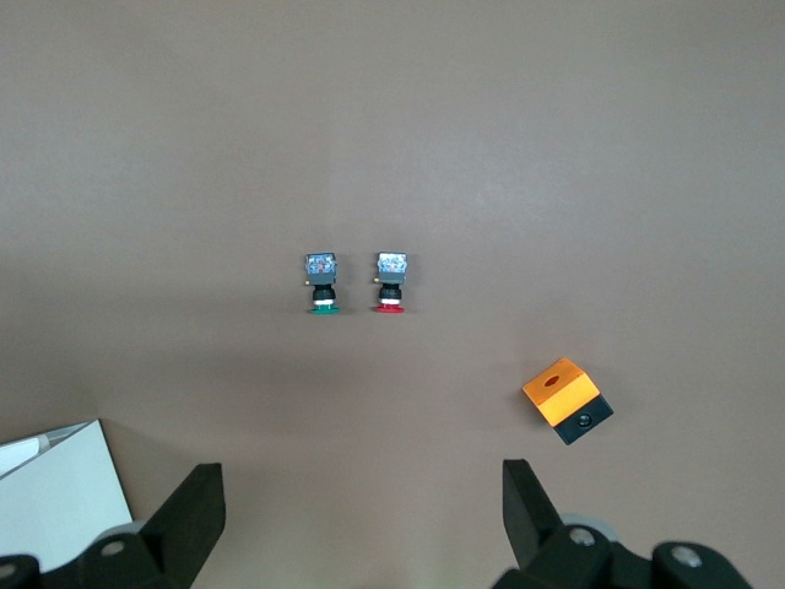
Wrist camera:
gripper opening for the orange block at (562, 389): 7 centimeters
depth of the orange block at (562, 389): 58 centimeters
